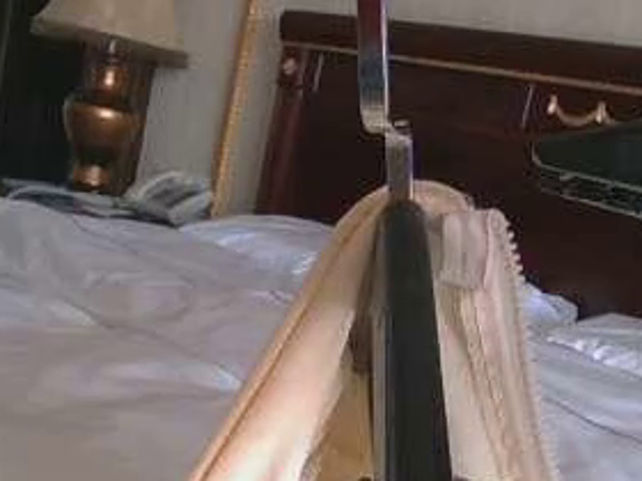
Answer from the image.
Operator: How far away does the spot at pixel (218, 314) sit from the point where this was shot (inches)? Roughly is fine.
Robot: ~44 inches.
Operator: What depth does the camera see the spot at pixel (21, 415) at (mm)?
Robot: ~775 millimeters.
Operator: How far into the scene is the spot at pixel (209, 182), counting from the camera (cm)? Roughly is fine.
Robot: ~265 centimeters.
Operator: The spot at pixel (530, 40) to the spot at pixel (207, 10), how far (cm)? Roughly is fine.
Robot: ~110 centimeters.
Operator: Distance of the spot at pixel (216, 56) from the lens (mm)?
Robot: ~2656 millimeters.
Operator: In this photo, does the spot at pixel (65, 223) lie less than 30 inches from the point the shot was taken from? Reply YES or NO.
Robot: NO.
